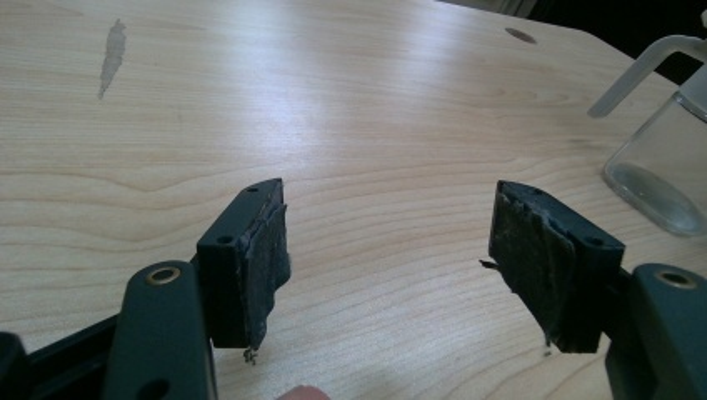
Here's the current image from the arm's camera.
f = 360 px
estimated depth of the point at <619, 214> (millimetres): 231
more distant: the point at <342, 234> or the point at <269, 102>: point at <269, 102>
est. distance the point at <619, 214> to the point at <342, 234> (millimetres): 192
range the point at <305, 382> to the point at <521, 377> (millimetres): 78
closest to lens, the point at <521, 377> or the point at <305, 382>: point at <305, 382>
